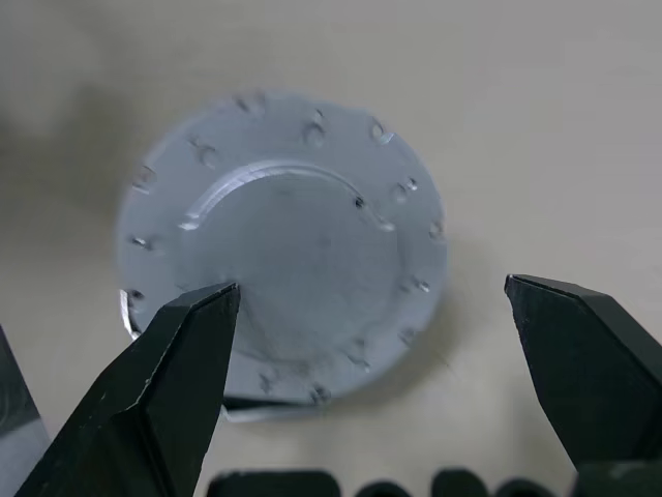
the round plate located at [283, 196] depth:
107 mm
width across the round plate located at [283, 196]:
89 mm
